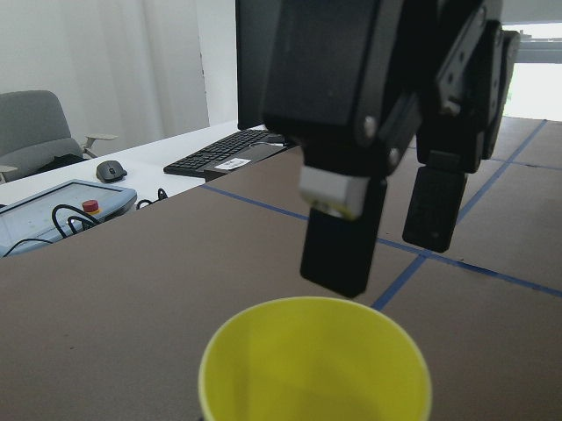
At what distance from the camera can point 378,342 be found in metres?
0.160

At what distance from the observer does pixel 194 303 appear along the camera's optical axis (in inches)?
16.21

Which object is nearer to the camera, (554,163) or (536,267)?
(536,267)

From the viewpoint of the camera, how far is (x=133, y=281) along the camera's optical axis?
45.2 centimetres

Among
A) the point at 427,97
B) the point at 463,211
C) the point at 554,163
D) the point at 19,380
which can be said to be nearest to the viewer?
the point at 427,97

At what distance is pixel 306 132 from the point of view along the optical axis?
117 millimetres

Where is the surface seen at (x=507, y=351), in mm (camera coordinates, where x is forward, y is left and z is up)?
(335, -187, -115)

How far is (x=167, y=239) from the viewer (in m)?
0.538

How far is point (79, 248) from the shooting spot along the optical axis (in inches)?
20.65

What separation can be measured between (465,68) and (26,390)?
374mm

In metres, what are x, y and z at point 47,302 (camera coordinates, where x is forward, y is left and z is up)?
(0.424, 0.243, -0.094)

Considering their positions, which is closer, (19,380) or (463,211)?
(19,380)

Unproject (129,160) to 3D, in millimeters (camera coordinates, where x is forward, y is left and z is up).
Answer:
(1195, 444, 153)

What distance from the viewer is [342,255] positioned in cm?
15.4

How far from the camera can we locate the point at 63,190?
92.3cm

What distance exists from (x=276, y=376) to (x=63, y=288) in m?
0.361

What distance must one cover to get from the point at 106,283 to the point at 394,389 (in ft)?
1.242

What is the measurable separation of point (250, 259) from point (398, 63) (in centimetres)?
38.3

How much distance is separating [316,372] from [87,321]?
0.987 feet

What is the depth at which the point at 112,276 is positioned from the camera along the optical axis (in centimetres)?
46.2

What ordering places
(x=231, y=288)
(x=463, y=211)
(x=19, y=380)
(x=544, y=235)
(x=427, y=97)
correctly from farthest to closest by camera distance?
(x=463, y=211) → (x=544, y=235) → (x=231, y=288) → (x=19, y=380) → (x=427, y=97)

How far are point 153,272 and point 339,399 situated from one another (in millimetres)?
341

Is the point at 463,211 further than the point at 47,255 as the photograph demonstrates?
Yes
